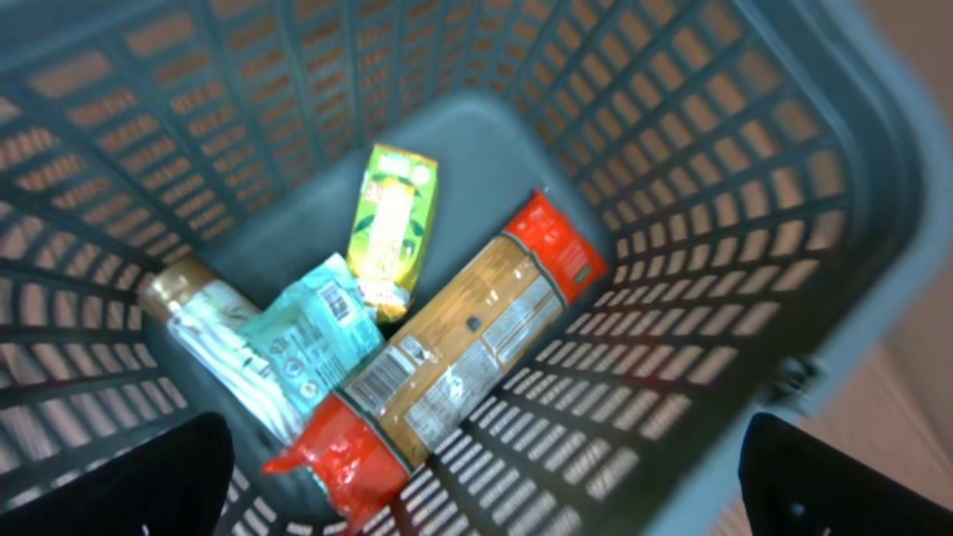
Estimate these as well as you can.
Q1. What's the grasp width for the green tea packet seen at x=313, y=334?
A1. approx. 0.072 m

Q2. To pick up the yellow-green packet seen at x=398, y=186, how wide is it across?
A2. approx. 0.057 m

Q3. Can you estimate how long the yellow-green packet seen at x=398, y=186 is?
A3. approx. 0.128 m

